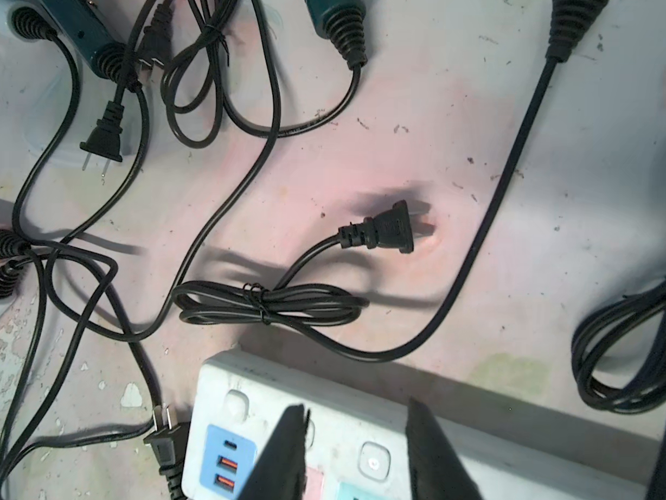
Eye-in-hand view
After applying np.flipud to the image, which would appear higher, the white power strip or the black plug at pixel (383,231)? the white power strip
Suppose the robot picks up the white power strip, then the black plug. Which way does its hand move between the picks, left or right? left
Sliding the black plug straight sideways in the image until it meets the white power strip, which direction would it travel: left or right? right
